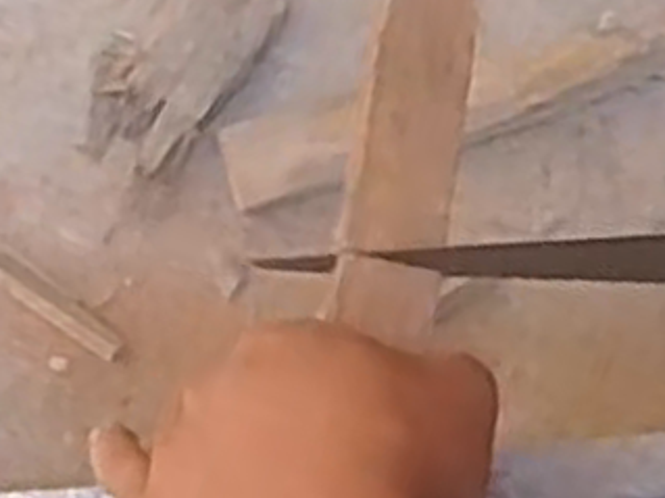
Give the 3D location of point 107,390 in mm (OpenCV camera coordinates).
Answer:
(-105, 66, 701)

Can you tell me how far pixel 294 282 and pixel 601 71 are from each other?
0.587 feet

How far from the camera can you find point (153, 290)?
71.7 cm

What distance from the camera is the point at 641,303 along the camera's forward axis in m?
0.71

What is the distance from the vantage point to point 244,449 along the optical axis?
40.9cm

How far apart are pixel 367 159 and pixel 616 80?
0.28m

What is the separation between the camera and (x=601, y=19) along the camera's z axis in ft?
2.41

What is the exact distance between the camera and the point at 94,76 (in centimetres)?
74.0

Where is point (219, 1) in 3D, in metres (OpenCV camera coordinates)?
(-0.056, -0.123, 0.754)

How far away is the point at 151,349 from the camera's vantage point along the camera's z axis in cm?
71.0

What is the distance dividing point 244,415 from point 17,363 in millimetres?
307

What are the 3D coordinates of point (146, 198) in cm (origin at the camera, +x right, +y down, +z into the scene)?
(-9.0, -2.4, 73.3)

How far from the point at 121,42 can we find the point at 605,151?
24.3 cm

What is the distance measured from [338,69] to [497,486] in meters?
0.31

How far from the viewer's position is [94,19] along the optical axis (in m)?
0.77

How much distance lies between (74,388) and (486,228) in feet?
0.68

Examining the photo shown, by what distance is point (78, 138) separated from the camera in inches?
29.24

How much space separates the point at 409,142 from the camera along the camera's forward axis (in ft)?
1.61
